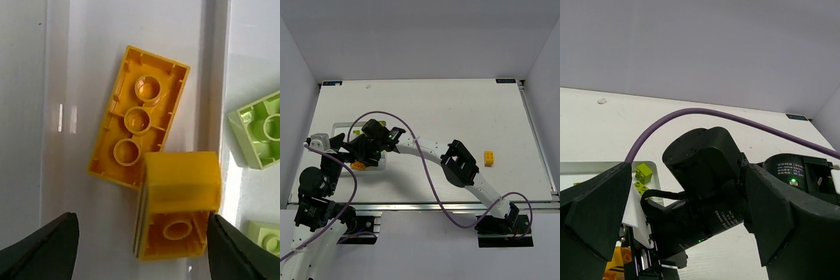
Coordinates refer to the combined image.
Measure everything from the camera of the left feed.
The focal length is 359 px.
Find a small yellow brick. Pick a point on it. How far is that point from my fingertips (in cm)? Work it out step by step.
Where the fingertips would meet: pixel (142, 222), depth: about 14.9 cm
Small yellow brick: pixel (178, 204), depth: about 14.8 cm
Forward = object depth - fingertip depth = 14.8 - 14.9 = -0.1 cm
Right of the fingertips: about 1.5 cm
Down from the fingertips: about -0.7 cm
Distance = sqrt(forward^2 + right^2 + down^2) = sqrt((-0.1)^2 + 1.5^2 + (-0.7)^2) = 1.7 cm
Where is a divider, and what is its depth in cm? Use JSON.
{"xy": [217, 49], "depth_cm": 18.7}
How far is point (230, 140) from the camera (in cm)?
19.5
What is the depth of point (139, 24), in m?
0.190
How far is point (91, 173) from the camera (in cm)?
17.1
